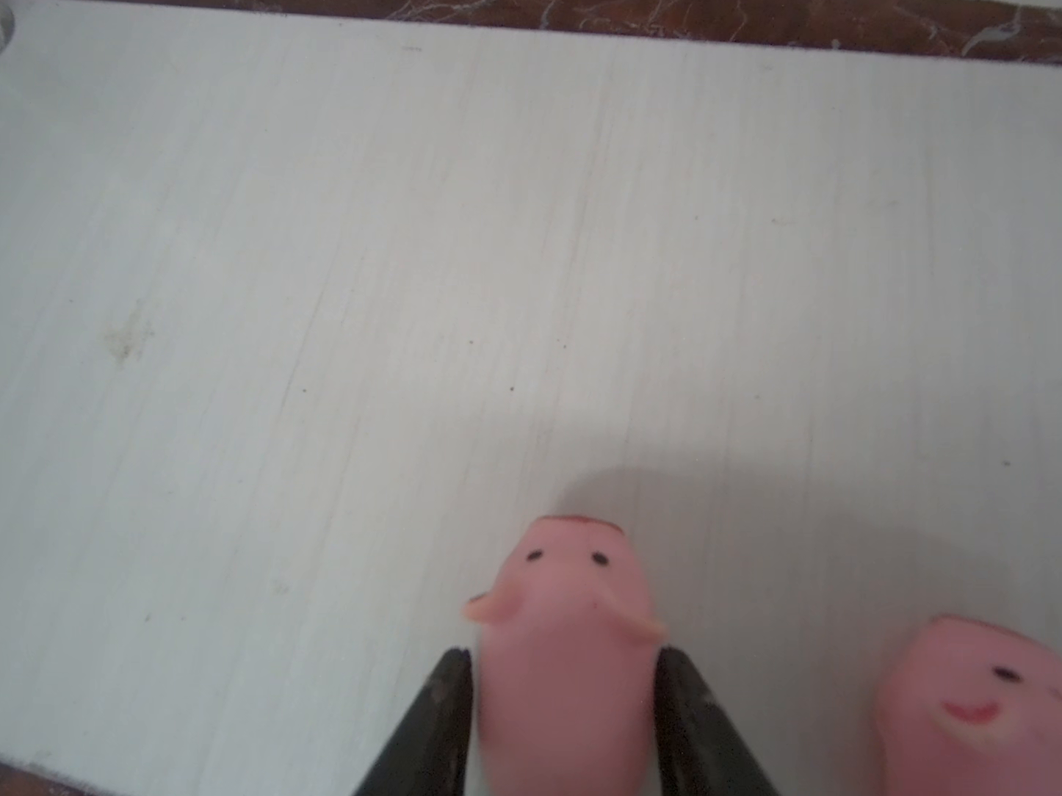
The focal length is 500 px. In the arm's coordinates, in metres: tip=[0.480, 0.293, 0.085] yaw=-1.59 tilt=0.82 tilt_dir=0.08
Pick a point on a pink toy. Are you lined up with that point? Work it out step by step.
Pink toy: pixel (572, 631)
Going straight down, the gripper lands at: (550, 673)
Offset right in the image ≈ 0.006 m
Offset up in the image ≈ 0.008 m
Image right, in the arm's axes = (cos(yaw), sin(yaw)) = (cos(-1.59), sin(-1.59)) = (-0.019, -1.000)
Image up, in the arm's axes = (-sin(yaw), cos(yaw)) = (1.000, -0.019)
Move = offset right × image right + offset up × image up = 0.006 × (-0.019, -1.000) + 0.008 × (1.000, -0.019) = (0.008, -0.006) m
Target = tip + move = (0.480, 0.293) + (0.008, -0.006) = (0.488, 0.287) m
Distance to move = √(0.008² + (-0.006)²) = 0.010 m
Lined up (within 0.02 m)? 0.010 < 0.02, so yes
